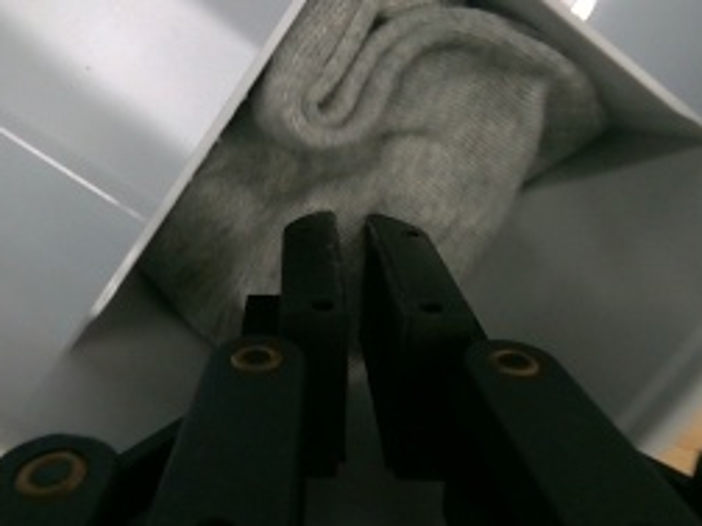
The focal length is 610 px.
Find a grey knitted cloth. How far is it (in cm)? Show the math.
Position in the image: (416, 107)
Edge pixels: (199, 330), (497, 18)
Apparent size = √((497 − 199)² + (330 − 18)²) = 431 px
Actual size ≈ 6.9 cm
Depth = focal length × actual size ÷ apparent size = 610 × 6.9 ÷ 431 = 9.8 cm
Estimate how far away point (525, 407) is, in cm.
6.0
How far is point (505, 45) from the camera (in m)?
0.086
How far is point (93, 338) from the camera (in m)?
0.089
